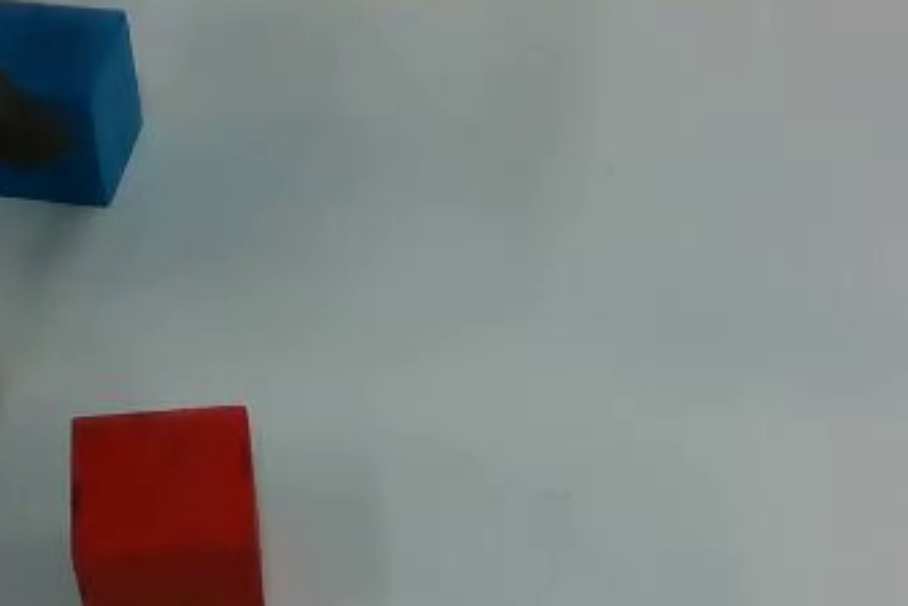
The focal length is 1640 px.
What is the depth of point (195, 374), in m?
0.535
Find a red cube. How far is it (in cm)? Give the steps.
Position in the image: (166, 526)
Edges: (70, 537), (258, 524)
Span in pixels = √((258 - 70)² + (537 - 524)²) = 188 px
Actual span ≈ 5.0 cm
Depth = focal length × actual span / span in pixels = 1640 × 5.0 / 188 = 43.6 cm
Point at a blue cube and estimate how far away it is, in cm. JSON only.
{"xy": [66, 96], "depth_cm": 55.4}
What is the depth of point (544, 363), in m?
0.530
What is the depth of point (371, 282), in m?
0.558
